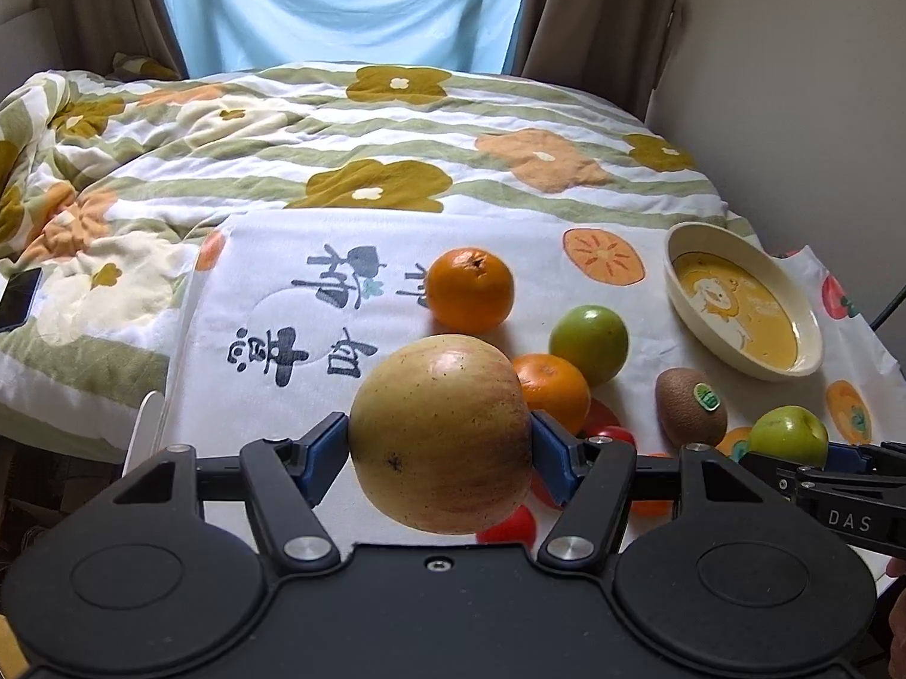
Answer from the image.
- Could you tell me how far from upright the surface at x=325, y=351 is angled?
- 90°
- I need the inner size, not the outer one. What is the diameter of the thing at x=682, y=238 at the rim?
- 190 mm
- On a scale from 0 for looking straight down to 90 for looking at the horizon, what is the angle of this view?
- 40°
